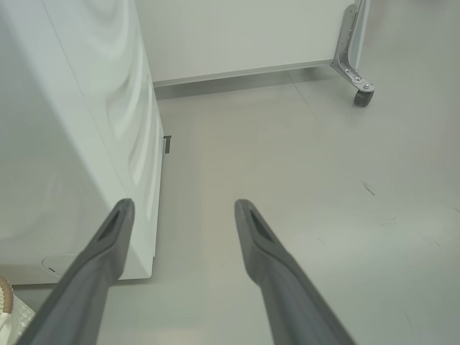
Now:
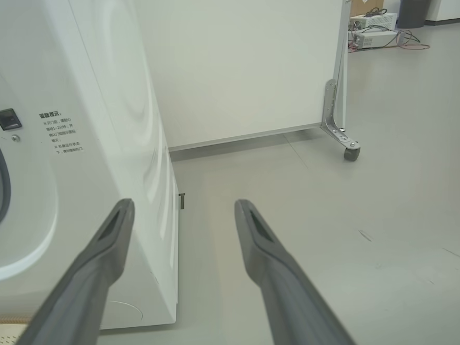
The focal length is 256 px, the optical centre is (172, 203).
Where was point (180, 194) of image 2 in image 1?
[166, 136]
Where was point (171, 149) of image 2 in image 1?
[156, 84]
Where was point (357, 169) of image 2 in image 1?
[368, 116]
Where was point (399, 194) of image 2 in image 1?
[411, 146]
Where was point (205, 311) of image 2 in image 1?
[184, 266]
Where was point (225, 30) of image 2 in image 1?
out of view
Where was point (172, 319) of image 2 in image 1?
[147, 274]
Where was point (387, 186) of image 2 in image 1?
[399, 136]
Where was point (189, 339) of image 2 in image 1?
[164, 296]
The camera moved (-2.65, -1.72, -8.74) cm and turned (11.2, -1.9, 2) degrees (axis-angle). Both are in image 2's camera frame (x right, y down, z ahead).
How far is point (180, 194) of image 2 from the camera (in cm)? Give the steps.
Same point in image 1: (166, 136)
Lens distortion: small
With the camera's turn undone = (166, 136) rotated by (-11.2, 1.9, -2) degrees = (173, 188)
Parallax in x = 173 - 180 = -7 px, too small to triangulate
Estimated depth ≈ 94.8 cm
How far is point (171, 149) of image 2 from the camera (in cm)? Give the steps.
Same point in image 1: (156, 84)
Lens distortion: small
With the camera's turn undone = (156, 84) rotated by (-11.2, 1.9, -2) degrees = (162, 141)
Parallax in x = 162 - 171 = -9 px, too small to triangulate
Estimated depth ≈ 108.6 cm
